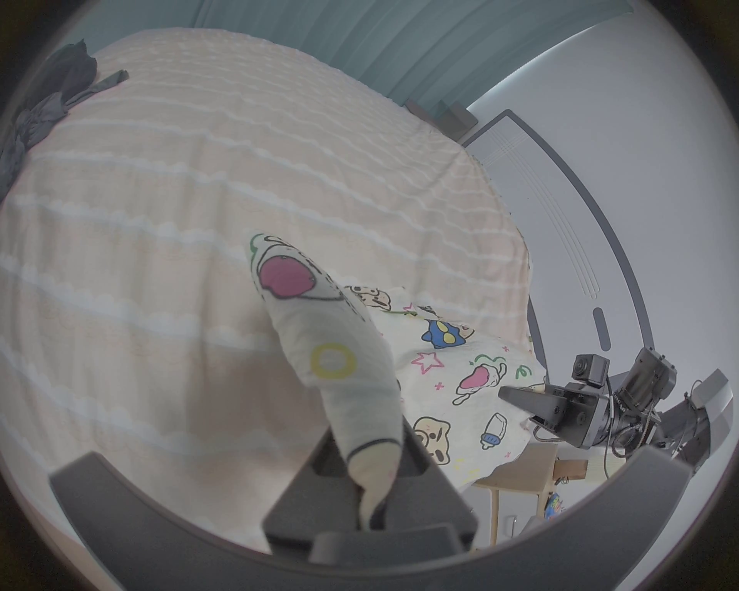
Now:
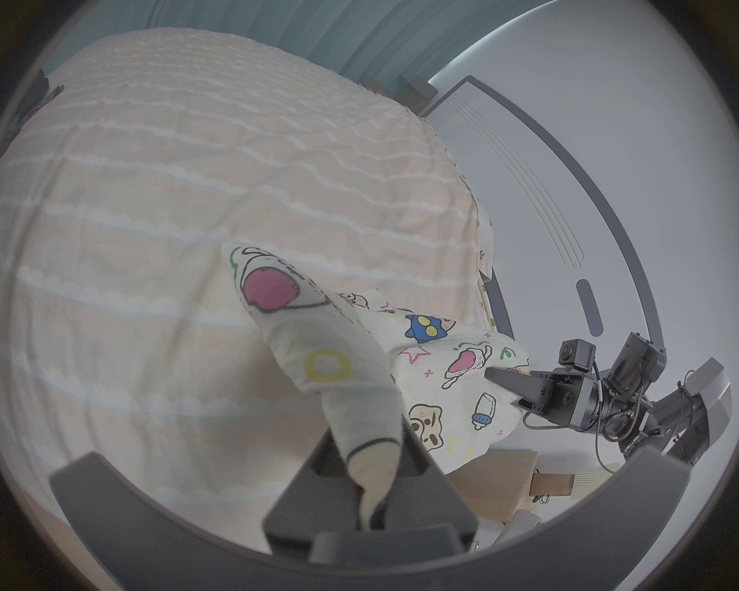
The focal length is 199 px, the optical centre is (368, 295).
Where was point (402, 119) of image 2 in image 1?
[469, 167]
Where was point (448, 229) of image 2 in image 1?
[512, 274]
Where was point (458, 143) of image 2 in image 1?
[500, 179]
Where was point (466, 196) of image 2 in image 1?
[521, 244]
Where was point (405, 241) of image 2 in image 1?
[490, 286]
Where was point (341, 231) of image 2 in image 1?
[463, 284]
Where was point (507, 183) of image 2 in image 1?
[543, 223]
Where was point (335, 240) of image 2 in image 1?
[463, 292]
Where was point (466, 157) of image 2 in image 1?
[508, 194]
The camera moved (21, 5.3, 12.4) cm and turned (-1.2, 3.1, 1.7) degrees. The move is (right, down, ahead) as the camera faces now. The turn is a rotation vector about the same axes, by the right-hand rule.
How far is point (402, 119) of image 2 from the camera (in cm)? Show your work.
Same point in image 1: (469, 167)
Lens distortion: too large to triangulate
Estimated depth ≈ 47.1 cm
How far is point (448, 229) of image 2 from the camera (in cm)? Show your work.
Same point in image 1: (512, 274)
Lens distortion: too large to triangulate
Estimated depth ≈ 37.1 cm
